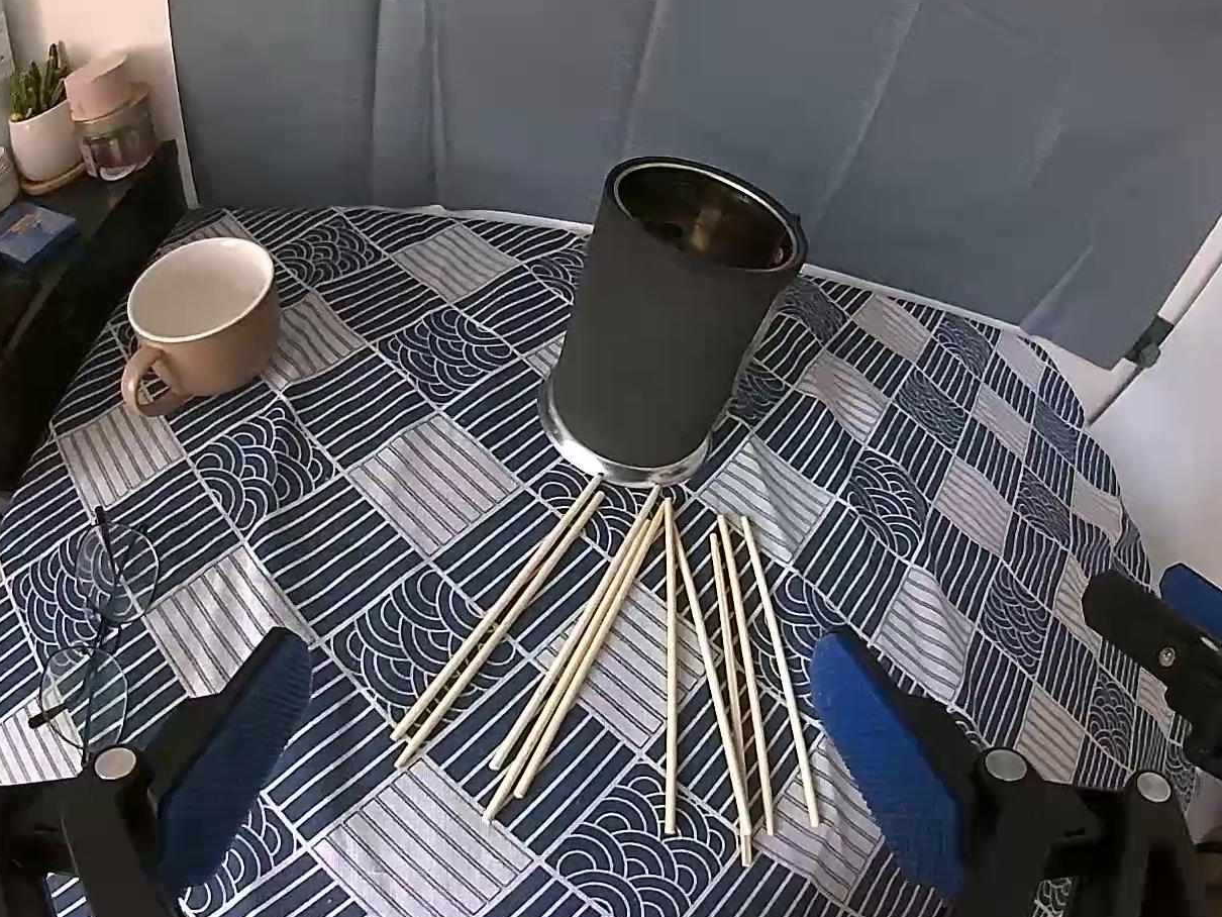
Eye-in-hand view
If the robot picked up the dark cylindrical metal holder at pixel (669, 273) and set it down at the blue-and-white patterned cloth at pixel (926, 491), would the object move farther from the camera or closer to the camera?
farther
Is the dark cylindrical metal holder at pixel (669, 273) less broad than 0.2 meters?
yes
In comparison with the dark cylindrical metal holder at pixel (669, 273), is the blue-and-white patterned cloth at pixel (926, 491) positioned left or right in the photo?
right
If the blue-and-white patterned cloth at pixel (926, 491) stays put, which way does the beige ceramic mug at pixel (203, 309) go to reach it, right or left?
right
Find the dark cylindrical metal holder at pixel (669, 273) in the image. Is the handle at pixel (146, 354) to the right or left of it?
left
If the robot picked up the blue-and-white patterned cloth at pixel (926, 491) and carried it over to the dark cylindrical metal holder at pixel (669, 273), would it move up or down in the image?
up
